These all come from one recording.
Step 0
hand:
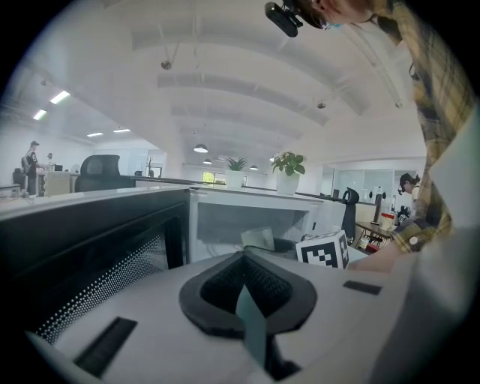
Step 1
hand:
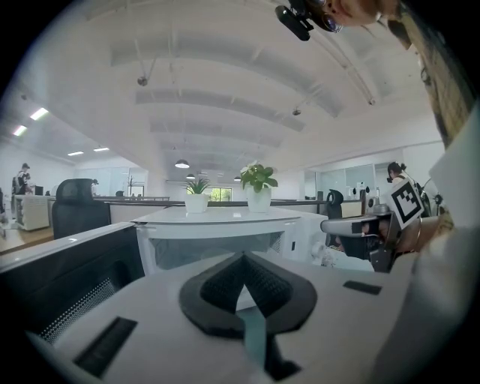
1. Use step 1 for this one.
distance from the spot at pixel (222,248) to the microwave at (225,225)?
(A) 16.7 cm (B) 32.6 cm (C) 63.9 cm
(B) 32.6 cm
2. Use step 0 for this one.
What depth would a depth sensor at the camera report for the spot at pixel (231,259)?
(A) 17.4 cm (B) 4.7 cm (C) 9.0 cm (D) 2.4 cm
(C) 9.0 cm
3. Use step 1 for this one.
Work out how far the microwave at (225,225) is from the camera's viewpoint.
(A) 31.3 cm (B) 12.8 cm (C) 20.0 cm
(C) 20.0 cm
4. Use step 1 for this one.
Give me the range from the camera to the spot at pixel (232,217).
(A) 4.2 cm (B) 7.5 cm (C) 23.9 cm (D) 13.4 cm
(C) 23.9 cm
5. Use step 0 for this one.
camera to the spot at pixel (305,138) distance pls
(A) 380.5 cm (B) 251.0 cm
(A) 380.5 cm
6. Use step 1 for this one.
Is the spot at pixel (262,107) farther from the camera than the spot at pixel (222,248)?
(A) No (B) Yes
(B) Yes
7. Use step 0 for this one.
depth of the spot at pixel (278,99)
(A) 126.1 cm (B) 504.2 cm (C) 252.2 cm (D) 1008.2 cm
(C) 252.2 cm
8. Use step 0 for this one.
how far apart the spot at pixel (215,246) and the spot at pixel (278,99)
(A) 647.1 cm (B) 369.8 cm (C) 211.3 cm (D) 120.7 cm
(B) 369.8 cm
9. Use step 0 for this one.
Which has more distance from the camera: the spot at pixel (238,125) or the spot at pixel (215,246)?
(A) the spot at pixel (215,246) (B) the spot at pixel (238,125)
(B) the spot at pixel (238,125)
